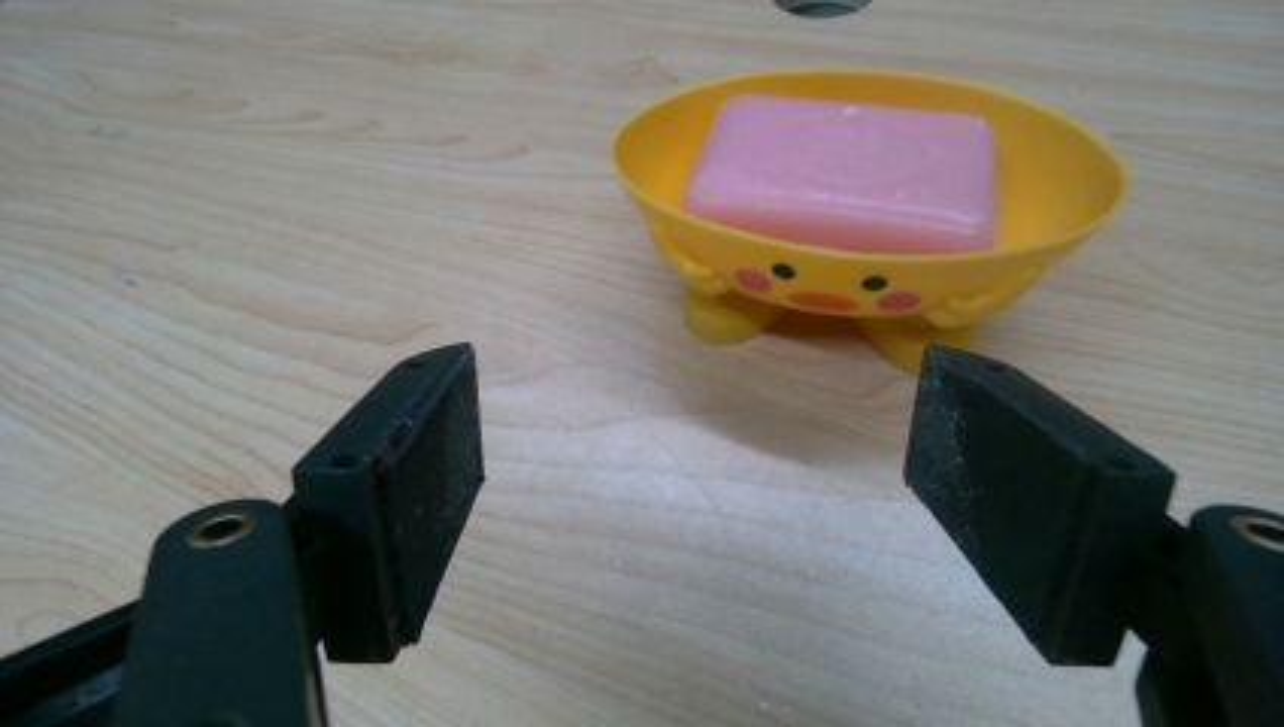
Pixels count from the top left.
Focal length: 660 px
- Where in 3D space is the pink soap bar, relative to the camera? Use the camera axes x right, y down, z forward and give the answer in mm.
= (55, -47, 165)
